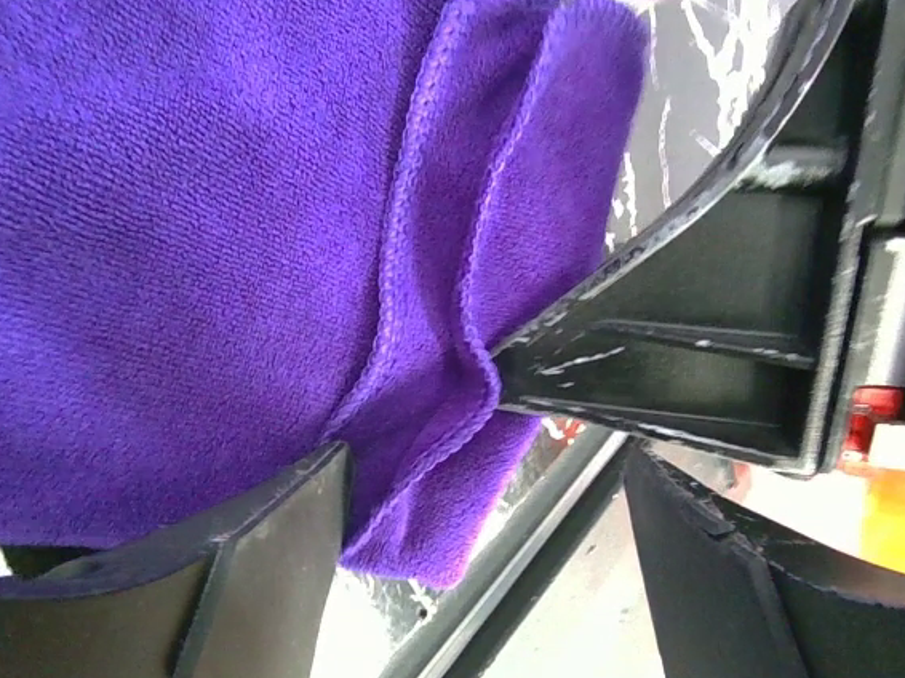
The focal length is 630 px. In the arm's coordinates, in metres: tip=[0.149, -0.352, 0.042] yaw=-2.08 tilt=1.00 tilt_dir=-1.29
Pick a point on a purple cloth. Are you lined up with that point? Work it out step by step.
Purple cloth: pixel (272, 218)
Where the gripper would land if lowered vertically: (455, 455)
Gap right in the image ≈ -0.034 m
Gap up in the image ≈ 0.057 m
Image right, in the arm's axes = (cos(yaw), sin(yaw)) = (cos(-2.08), sin(-2.08)) = (-0.487, -0.873)
Image up, in the arm's axes = (-sin(yaw), cos(yaw)) = (0.873, -0.487)
Move = gap right * image right + gap up * image up = -0.034 * (-0.487, -0.873) + 0.057 * (0.873, -0.487) = (0.066, 0.002) m
Target = tip + move = (0.149, -0.352) + (0.066, 0.002) = (0.215, -0.350) m
Length of the move = sqrt(0.066^2 + 0.002^2) = 0.066 m
Lined up (within 0.02 m)? 0.066 >= 0.02, so no
